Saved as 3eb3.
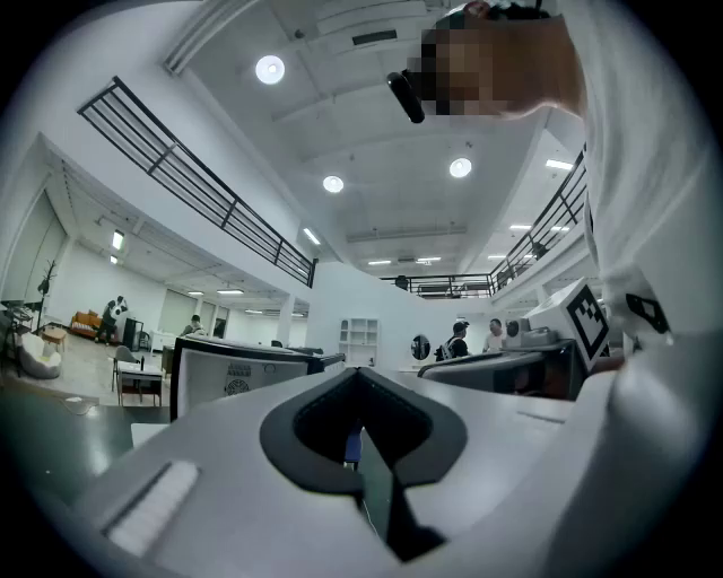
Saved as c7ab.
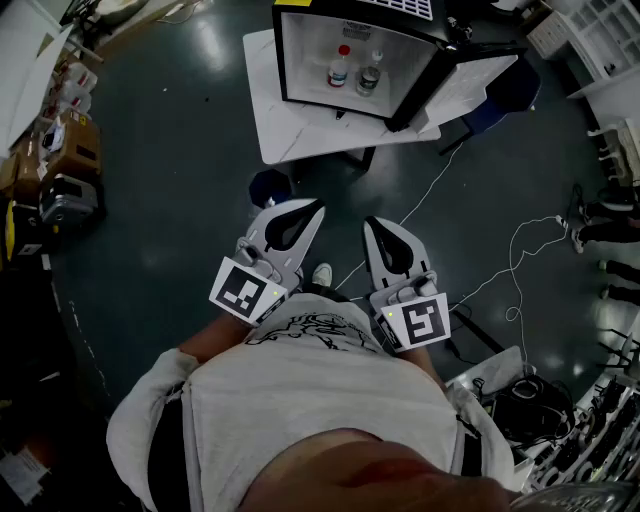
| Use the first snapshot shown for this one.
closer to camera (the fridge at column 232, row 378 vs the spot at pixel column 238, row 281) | fridge at column 232, row 378 |
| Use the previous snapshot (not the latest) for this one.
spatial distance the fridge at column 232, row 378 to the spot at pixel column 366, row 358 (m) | 3.75 |
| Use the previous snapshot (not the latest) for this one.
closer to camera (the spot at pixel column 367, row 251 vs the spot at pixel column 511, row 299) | spot at pixel column 511, row 299 |
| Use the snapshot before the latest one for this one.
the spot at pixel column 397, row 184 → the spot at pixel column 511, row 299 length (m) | 4.98 |
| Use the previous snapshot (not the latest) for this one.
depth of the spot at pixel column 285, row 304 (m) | 4.21 |
